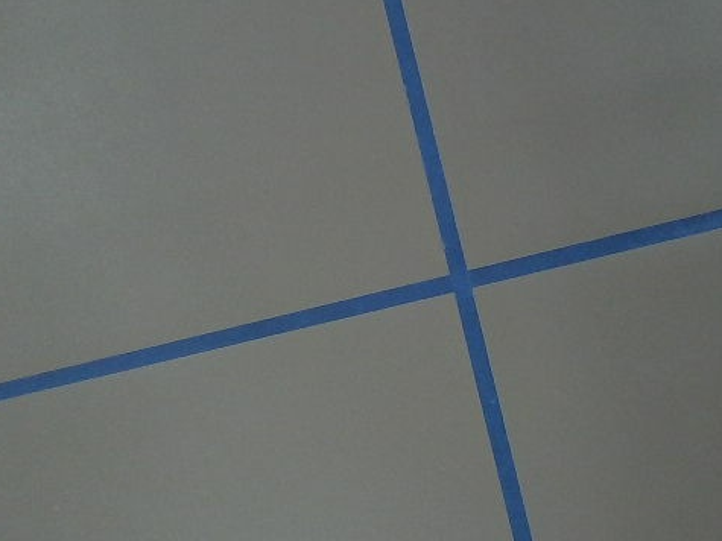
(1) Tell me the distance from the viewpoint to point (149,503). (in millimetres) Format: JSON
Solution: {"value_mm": 416}
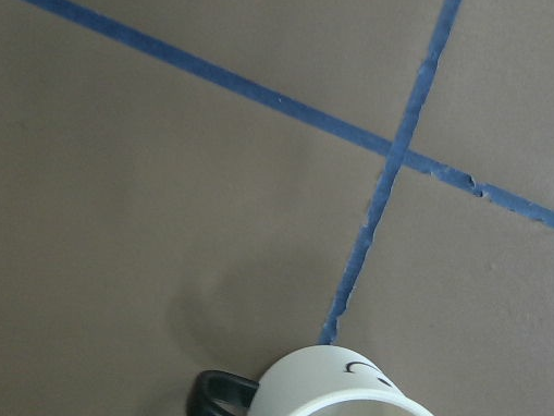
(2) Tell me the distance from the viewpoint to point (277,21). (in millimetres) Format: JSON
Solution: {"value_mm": 291}
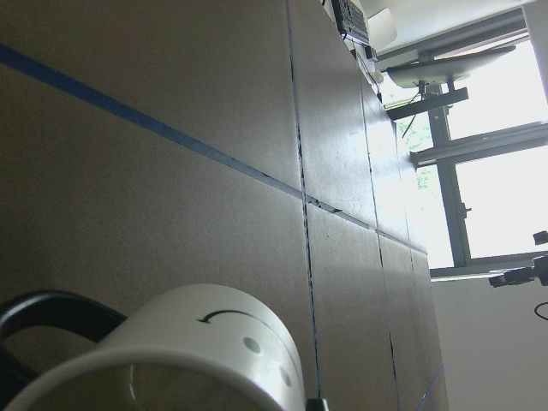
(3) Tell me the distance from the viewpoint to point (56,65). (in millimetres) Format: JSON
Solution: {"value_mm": 217}
